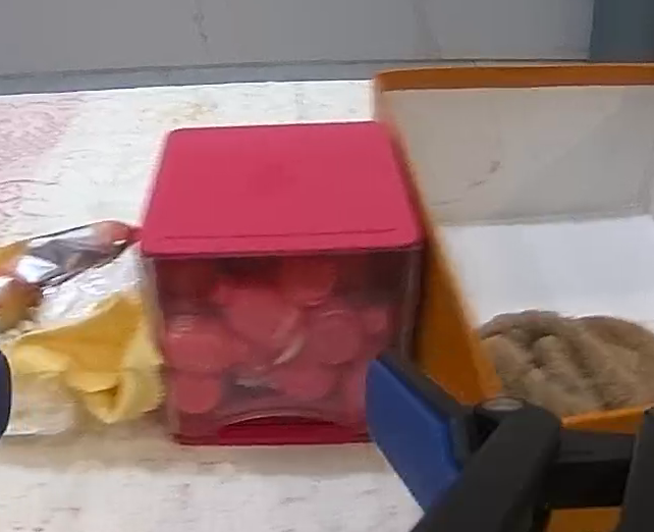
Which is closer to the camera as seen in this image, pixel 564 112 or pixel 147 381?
pixel 147 381

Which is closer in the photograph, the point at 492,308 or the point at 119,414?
the point at 119,414

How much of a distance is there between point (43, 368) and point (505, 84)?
31.7 centimetres

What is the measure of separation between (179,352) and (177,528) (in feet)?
0.262

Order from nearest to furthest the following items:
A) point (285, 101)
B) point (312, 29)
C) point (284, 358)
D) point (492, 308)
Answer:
point (284, 358) < point (492, 308) < point (285, 101) < point (312, 29)

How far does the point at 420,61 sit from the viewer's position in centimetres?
186.2

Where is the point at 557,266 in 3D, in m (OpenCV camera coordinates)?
(0.150, 0.003, 0.479)

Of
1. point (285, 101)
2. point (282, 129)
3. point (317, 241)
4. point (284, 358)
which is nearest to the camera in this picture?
point (317, 241)

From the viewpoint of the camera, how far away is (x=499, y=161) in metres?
0.488

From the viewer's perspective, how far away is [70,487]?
0.336 meters

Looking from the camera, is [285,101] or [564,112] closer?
[564,112]

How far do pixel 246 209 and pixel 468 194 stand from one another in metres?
0.223

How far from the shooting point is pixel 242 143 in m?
0.370

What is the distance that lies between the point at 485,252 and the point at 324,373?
19.3cm

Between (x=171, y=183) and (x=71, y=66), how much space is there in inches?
66.00

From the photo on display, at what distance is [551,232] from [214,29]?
1.473m

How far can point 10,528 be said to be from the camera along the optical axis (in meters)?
0.313

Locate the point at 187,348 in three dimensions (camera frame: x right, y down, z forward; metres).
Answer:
(-0.060, 0.036, 0.331)

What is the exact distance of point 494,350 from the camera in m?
0.335

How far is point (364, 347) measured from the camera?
1.104 feet

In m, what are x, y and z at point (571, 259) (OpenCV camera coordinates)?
(0.162, -0.002, 0.484)

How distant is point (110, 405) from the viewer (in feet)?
1.118

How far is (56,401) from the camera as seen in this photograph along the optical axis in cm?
33.3
